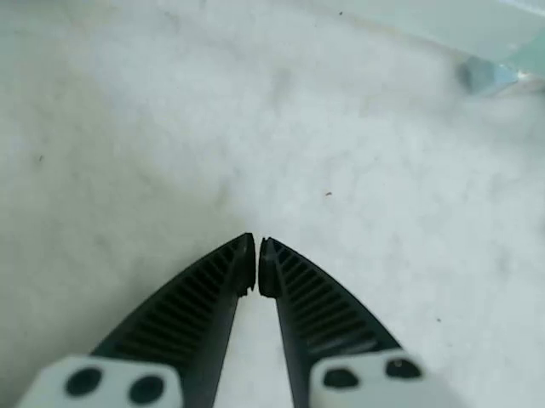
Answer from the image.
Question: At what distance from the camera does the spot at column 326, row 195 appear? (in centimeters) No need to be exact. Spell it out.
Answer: Seventeen centimetres.

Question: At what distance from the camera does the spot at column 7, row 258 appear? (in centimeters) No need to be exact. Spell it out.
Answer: Fourteen centimetres.

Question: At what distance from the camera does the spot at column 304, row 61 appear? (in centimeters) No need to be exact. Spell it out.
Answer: Seventeen centimetres.

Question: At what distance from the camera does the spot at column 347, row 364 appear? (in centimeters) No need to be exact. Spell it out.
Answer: Eight centimetres.

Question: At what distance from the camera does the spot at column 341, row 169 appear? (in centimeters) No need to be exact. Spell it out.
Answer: Seventeen centimetres.

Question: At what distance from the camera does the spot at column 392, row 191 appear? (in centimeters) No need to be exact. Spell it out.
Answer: Seventeen centimetres.

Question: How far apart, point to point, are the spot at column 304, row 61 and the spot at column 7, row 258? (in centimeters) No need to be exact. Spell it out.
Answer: Fourteen centimetres.

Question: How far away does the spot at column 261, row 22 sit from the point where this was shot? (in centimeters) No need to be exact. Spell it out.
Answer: Seventeen centimetres.

